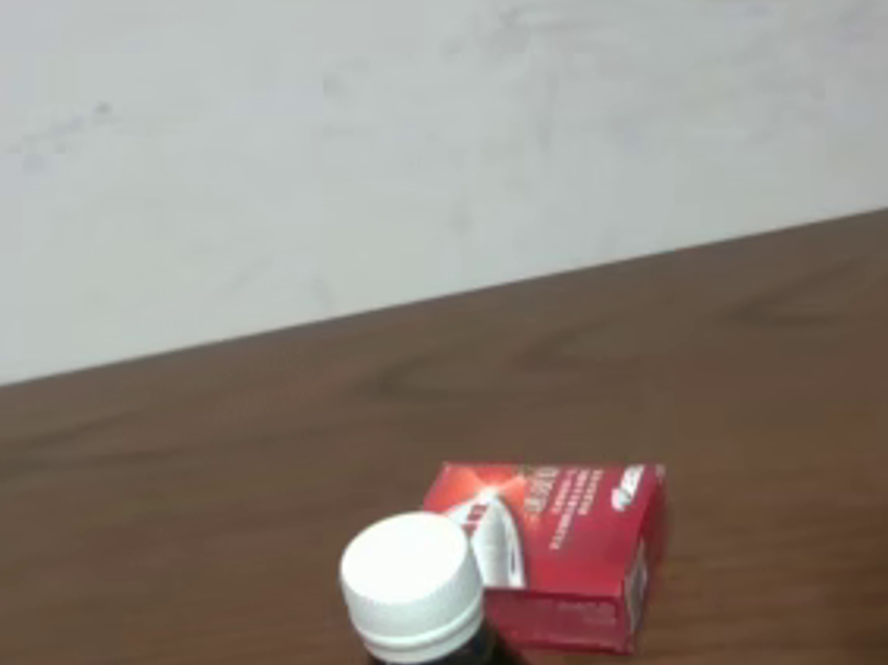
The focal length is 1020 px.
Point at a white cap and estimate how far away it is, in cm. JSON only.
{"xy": [409, 563], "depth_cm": 22.1}
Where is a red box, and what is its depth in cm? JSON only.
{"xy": [563, 522], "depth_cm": 35.0}
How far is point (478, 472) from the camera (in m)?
0.383
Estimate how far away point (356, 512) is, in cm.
43.6
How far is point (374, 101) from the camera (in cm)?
54.7
